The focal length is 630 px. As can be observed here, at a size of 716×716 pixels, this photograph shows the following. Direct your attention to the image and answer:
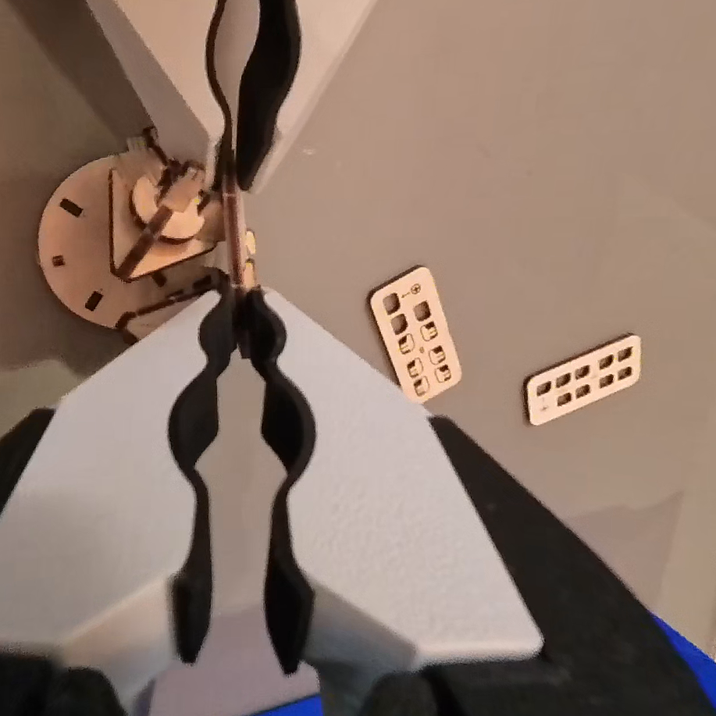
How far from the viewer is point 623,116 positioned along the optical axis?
9.61 inches

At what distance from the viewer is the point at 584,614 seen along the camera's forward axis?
7.3cm

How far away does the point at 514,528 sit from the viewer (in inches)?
3.22

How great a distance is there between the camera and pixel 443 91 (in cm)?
21.0

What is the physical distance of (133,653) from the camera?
0.065m

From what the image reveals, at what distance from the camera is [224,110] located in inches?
4.76

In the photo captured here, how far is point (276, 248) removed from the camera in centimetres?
20.7

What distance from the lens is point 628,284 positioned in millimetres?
280
